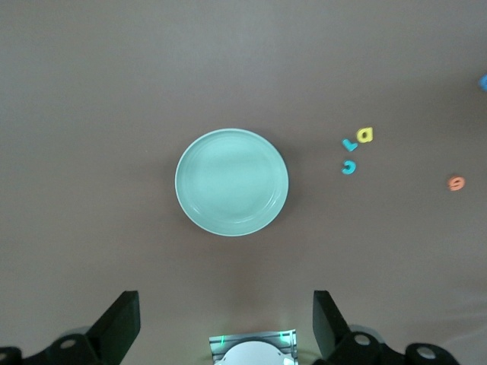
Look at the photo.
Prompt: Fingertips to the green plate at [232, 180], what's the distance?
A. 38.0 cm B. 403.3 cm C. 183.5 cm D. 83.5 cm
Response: A

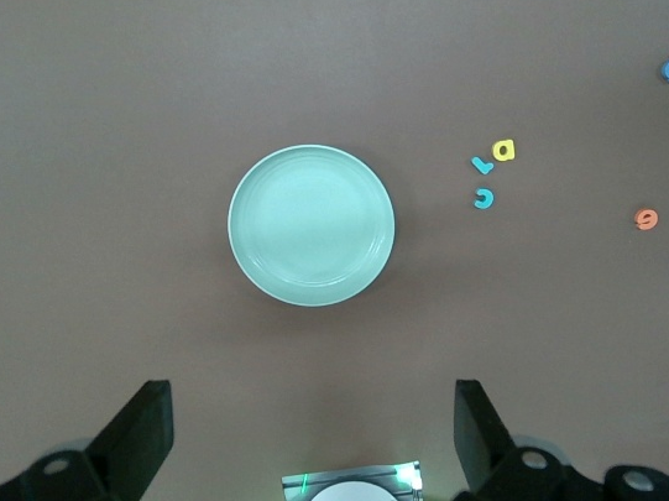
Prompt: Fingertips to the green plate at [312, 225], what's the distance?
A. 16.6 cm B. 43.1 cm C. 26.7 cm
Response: B

